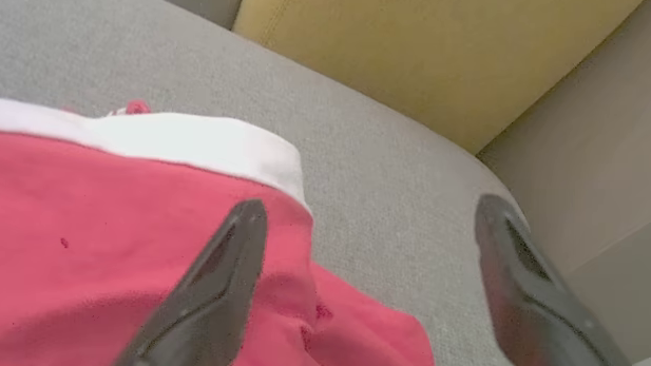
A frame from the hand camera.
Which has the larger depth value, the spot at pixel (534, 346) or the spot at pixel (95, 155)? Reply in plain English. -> Measured from the camera, the farther of the spot at pixel (534, 346) and the spot at pixel (95, 155) is the spot at pixel (95, 155).
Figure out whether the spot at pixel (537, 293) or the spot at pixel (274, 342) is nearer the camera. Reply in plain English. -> Of the spot at pixel (274, 342) and the spot at pixel (537, 293), the lower depth value goes to the spot at pixel (537, 293).
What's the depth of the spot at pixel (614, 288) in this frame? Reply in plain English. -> Seen from the camera, the spot at pixel (614, 288) lies at a depth of 48.4 cm.
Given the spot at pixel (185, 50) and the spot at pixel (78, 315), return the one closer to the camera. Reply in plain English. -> Of the spot at pixel (185, 50) and the spot at pixel (78, 315), the lower depth value goes to the spot at pixel (78, 315).
